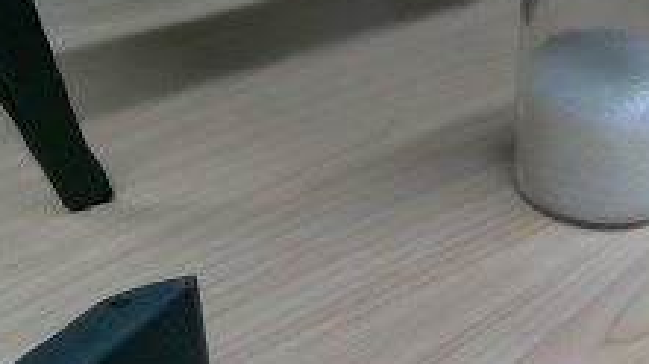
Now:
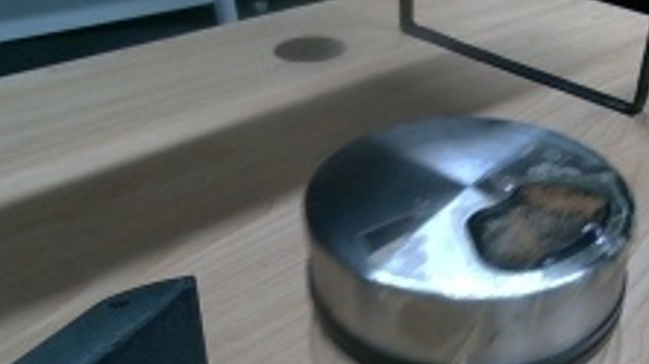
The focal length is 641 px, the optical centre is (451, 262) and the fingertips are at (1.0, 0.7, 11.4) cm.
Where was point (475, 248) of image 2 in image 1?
out of view
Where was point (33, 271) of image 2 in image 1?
[233, 54]
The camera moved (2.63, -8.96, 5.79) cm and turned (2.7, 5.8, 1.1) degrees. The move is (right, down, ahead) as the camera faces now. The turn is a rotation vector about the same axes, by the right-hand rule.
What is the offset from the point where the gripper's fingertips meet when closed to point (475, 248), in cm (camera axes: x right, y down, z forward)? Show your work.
In image 1: out of view, so can't triangulate
Depth by eye ≈ 9.5 cm
Right of the camera = (x - centre x) · depth / focal length = (475 - 451) · 9.5 / 641 = 0.4 cm
Down from the camera = (y - centre y) · depth / focal length = (248 - 262) · 9.5 / 641 = -0.2 cm
Offset = (right, down, depth) - fingertips = (0.4, -0.2, 9.5) - (1.0, 0.7, 11.4) = (-0.6, -0.9, -1.9) cm
Between the fingers? maybe
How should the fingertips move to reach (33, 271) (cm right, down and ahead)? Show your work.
In image 1: (233, 54)
Lens distortion: small
Corrected for the turn = (233, 54) rotated by (-2.7, -5.8, -1.1) degrees = (158, 84)
Parallax in y = 84 - 271 = -187 px
Pixels from centre = 84 - 262 = -178 px
Depth = (focal length · move down - pixels from centre · move ahead) / parallax = (641 · (-8.96) - (-178) · 5.79) / (-187) = (-5743.36 - (-1030.62)) / (-187) = -4712.74 / (-187) = 25.2 cm
Right of the camera ≈ -16.6 cm
Down from the camera ≈ 0.4 cm
Offset = (right, down, depth) - fingertips = (-16.6, 0.4, 25.2) - (1.0, 0.7, 11.4) = (-17.6, -0.3, 13.8) cm
Between the fingers? no
